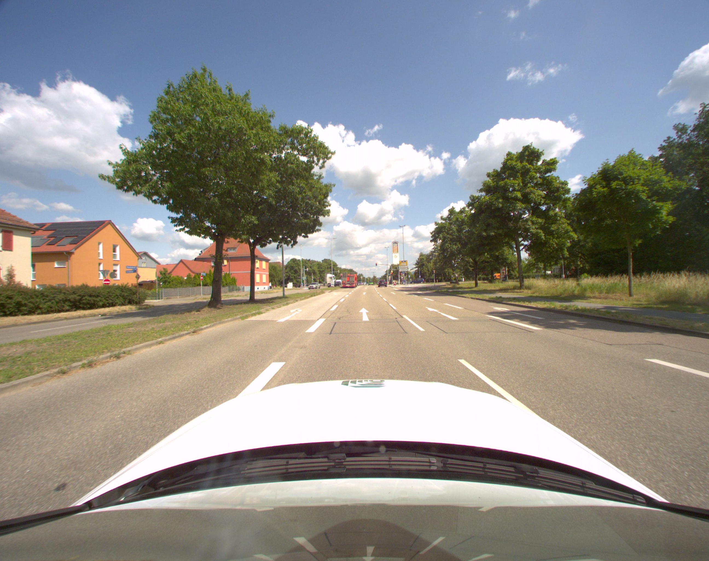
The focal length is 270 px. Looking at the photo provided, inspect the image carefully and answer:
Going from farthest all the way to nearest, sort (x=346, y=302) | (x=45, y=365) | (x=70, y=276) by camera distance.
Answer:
(x=70, y=276)
(x=346, y=302)
(x=45, y=365)

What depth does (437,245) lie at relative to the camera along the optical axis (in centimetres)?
4356

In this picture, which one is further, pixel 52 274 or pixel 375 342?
pixel 52 274

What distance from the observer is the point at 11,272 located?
19.7 m

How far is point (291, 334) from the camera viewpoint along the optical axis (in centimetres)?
778

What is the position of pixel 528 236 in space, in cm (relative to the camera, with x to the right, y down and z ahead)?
(1554, -382, 2447)

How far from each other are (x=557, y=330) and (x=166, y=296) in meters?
36.0

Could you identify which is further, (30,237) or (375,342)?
(30,237)

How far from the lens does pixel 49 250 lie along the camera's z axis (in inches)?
1322

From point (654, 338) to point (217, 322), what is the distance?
42.2ft

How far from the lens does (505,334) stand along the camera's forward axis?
746 centimetres

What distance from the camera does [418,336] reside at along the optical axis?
7.28 meters

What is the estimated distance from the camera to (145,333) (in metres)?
7.48

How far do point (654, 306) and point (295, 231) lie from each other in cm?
1857

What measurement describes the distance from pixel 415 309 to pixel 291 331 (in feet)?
25.8

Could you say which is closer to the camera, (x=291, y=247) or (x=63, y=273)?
(x=291, y=247)

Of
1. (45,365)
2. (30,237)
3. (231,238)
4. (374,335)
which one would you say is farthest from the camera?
(30,237)

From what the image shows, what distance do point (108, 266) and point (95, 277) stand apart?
96.4 inches

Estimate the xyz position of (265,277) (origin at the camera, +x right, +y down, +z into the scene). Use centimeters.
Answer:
(-1923, -28, 5403)

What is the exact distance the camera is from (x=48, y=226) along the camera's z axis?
125 feet

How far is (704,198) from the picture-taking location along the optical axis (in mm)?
26276

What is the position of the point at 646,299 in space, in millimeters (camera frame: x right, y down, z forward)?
(14125, 1015, 13055)

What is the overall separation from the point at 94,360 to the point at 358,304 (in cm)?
1382
